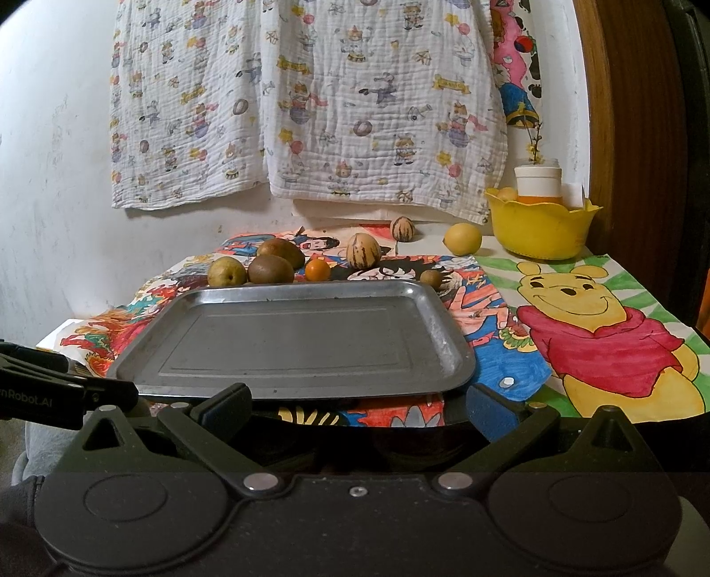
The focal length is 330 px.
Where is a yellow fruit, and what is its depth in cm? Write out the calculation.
Pixel: (462, 239)
Endpoints: (451, 226), (476, 252)
Size in pixels = √((476 − 451)² + (252 − 226)²) = 36 px
True size ≈ 5.8 cm
Distance = focal length × true size / size in pixels = 330 × 5.8 / 36 = 53.2 cm
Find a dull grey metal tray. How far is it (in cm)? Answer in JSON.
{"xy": [346, 339], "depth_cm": 30.5}
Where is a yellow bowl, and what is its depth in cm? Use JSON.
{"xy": [546, 231], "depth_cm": 44.2}
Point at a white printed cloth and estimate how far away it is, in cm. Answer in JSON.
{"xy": [346, 100], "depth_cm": 55.6}
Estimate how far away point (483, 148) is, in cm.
54.2
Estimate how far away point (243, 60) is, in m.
0.529
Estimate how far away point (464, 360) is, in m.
0.239
